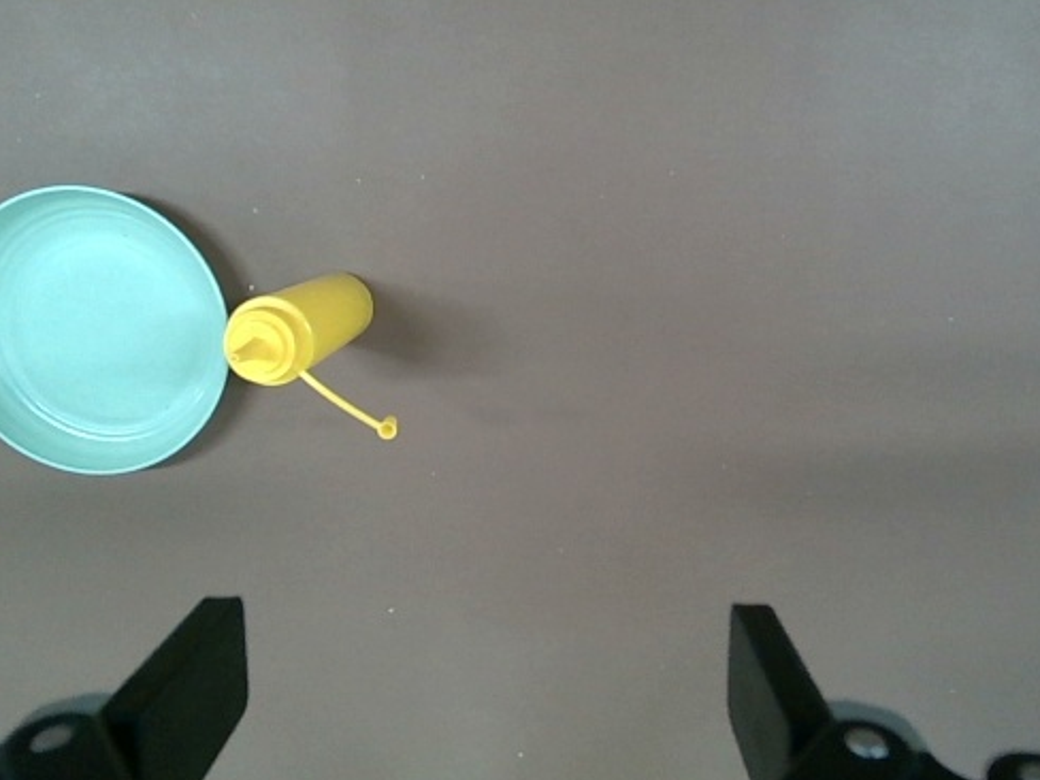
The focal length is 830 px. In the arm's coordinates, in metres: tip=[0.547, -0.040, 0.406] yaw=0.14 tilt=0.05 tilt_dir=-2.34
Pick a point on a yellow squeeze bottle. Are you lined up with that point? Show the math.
Yellow squeeze bottle: at (280, 333)
Where the gripper would land: (548, 323)
Offset right in the picture ≈ -0.133 m
Offset up in the picture ≈ 0.018 m
Picture right, in the arm's axes = (cos(yaw), sin(yaw)) = (cos(0.14), sin(0.14)) = (0.990, 0.140)
Picture up, in the arm's axes = (-sin(yaw), cos(yaw)) = (-0.140, 0.990)
Move = offset right × picture right + offset up × picture up = -0.133 × (0.990, 0.140) + 0.018 × (-0.140, 0.990) = (-0.134, -0.001) m
Goal = tip + move = (0.547, -0.040) + (-0.134, -0.001) = (0.413, -0.041) m
Length of the move = √((-0.134)² + (-0.001)²) = 0.134 m
Lined up (within 0.02 m)? 0.134 ≥ 0.02, so no
